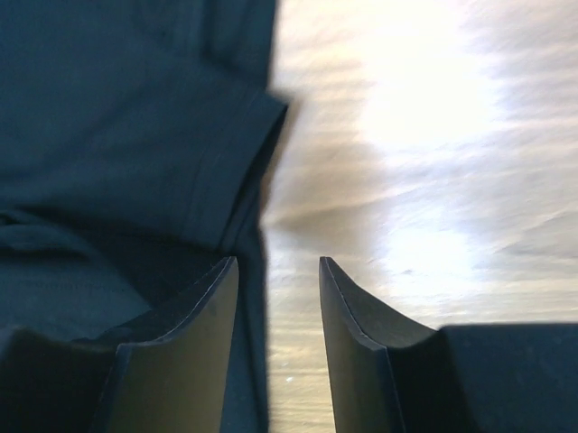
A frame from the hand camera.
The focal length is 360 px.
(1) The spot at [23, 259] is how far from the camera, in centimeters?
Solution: 21.0 cm.
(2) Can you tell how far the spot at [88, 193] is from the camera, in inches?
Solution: 7.4 in.
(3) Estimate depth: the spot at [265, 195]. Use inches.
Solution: 7.2 in.
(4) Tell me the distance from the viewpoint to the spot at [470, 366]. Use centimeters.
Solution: 3.2 cm.
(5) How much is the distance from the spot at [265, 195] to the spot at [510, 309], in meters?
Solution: 0.141 m.
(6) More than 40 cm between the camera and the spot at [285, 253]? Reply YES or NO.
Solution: NO.
